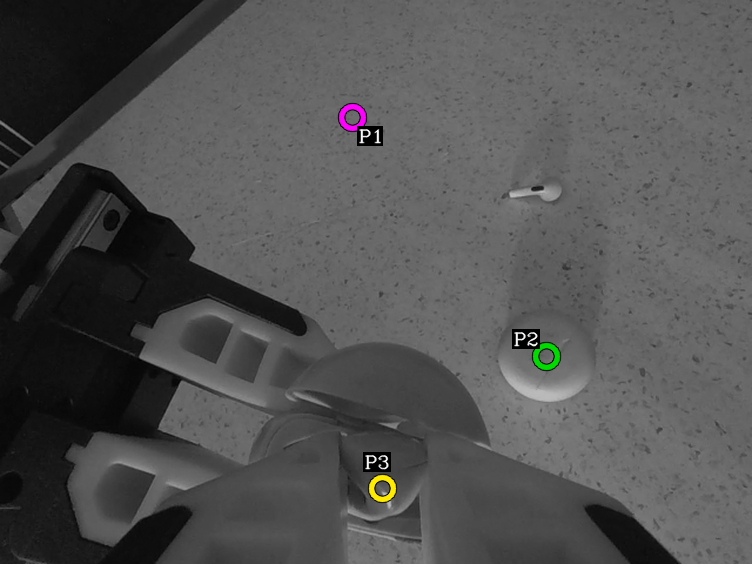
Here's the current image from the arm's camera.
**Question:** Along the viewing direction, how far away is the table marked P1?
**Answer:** 380 millimeters

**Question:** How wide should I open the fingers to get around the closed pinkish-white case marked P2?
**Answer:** 48 millimeters

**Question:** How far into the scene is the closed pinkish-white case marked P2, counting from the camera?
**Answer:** 236 millimeters

